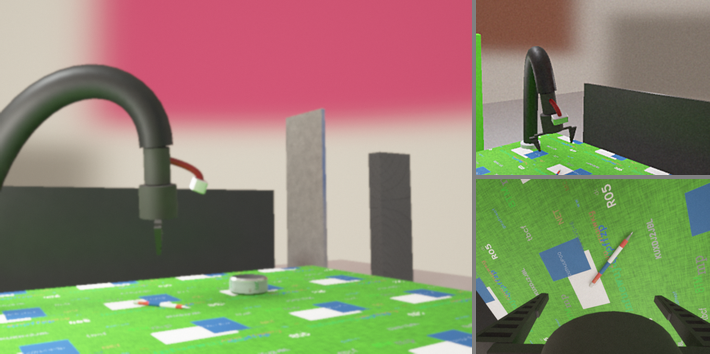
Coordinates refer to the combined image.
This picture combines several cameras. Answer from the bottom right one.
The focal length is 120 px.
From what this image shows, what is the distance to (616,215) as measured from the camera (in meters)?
0.201

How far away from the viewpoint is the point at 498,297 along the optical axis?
0.988 feet

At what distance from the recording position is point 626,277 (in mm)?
233

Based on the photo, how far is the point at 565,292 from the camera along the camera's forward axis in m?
0.266

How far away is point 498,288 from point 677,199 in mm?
394

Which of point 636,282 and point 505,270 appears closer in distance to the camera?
point 636,282

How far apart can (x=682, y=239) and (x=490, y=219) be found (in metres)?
0.346

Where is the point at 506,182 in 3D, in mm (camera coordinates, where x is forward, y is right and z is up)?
(210, -147, 143)

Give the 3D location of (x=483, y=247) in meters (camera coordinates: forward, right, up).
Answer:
(0.260, -0.230, 0.040)

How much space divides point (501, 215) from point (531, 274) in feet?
0.408

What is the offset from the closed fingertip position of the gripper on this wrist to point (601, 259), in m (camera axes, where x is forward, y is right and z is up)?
(0.105, 0.007, 0.044)

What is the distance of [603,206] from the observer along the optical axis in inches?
7.83

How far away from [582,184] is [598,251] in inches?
4.31

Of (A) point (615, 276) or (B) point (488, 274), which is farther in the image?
(B) point (488, 274)

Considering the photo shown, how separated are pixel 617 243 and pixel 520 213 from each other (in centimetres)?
18.3

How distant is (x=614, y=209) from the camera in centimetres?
19.8

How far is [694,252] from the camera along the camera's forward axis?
0.201 m

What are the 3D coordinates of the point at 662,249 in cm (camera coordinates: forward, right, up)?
(20.7, 11.7, 2.8)

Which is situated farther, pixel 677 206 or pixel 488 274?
pixel 488 274

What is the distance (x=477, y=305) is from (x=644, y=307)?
603 mm

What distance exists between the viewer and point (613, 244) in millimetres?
216

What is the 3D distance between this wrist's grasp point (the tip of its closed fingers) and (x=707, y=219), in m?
0.199

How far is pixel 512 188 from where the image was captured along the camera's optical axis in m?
0.212

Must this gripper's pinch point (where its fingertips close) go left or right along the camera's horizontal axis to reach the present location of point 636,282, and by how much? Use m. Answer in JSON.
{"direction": "right", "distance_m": 0.073}
